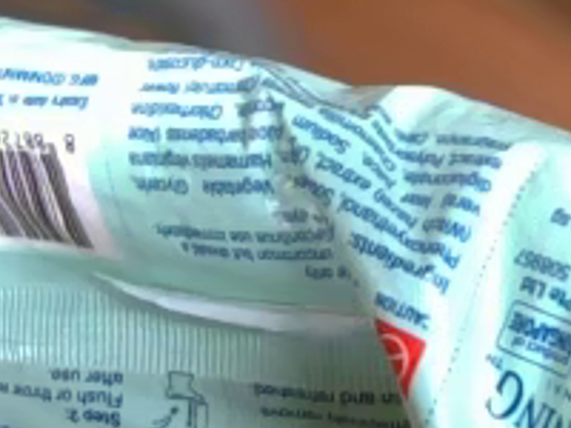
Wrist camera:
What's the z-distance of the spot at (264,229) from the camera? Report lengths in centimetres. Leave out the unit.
10.2

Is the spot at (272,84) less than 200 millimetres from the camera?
Yes

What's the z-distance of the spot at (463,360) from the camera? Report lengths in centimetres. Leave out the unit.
7.5

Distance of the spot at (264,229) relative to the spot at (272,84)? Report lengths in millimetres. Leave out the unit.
16

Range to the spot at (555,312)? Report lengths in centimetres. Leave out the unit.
7.3

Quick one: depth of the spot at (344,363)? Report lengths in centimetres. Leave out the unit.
10.5

